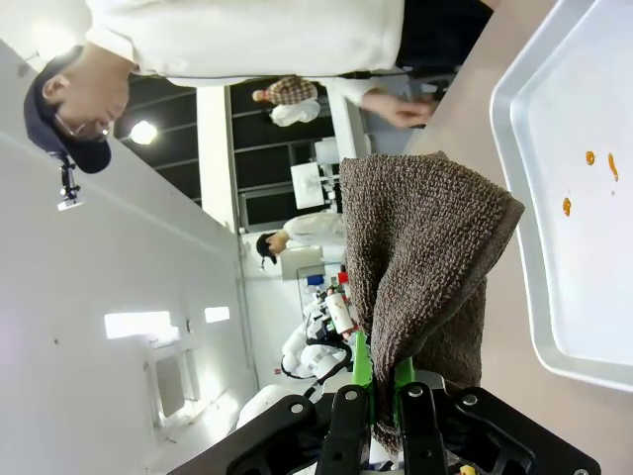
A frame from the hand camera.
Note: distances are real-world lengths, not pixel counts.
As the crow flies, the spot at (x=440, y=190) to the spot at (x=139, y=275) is 298.8 centimetres.
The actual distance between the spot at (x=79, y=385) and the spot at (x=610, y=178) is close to 235.1 centimetres.
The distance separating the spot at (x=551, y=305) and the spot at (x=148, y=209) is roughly 324.5 centimetres.
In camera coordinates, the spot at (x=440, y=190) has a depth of 10.5 centimetres.
